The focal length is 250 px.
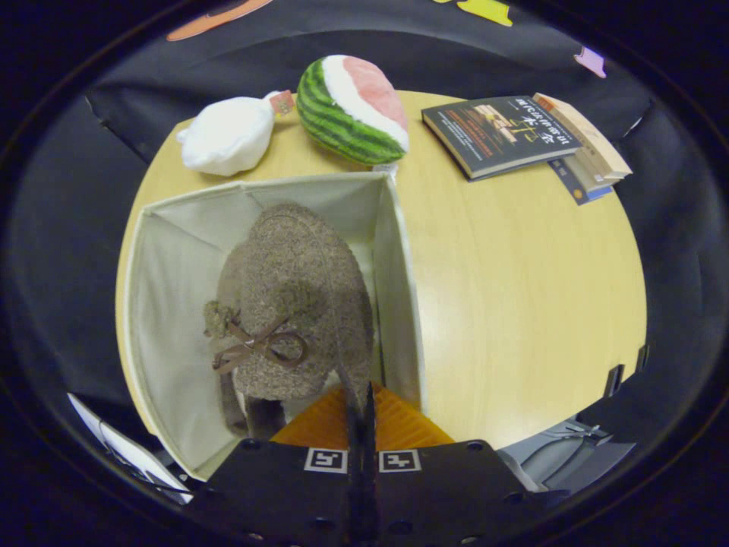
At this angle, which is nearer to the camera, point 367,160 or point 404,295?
point 404,295

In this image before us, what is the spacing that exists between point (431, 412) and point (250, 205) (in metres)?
0.33

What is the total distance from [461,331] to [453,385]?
0.08 meters

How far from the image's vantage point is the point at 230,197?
0.15 meters

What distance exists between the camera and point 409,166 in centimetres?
34.5

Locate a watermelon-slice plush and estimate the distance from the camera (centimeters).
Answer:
(350, 110), 22.7 centimeters

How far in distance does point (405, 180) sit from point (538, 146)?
251mm

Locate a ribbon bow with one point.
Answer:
(260, 345)

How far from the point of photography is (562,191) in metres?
0.35

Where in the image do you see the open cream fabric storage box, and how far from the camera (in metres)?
(182, 251), 0.185 metres

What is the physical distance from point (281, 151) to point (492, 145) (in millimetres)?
345

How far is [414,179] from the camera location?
1.111 feet

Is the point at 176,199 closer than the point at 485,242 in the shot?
Yes

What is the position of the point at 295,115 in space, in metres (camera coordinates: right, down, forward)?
(-0.135, -0.346, 0.359)

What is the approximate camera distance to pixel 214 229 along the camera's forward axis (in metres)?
0.20

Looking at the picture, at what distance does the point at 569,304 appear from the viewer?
11.25 inches

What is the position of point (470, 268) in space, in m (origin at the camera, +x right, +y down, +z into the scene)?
(0.139, -0.008, 0.301)

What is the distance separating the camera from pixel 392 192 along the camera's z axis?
0.447 ft

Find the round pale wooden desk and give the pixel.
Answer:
[524, 304]

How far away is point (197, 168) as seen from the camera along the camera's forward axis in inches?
9.96
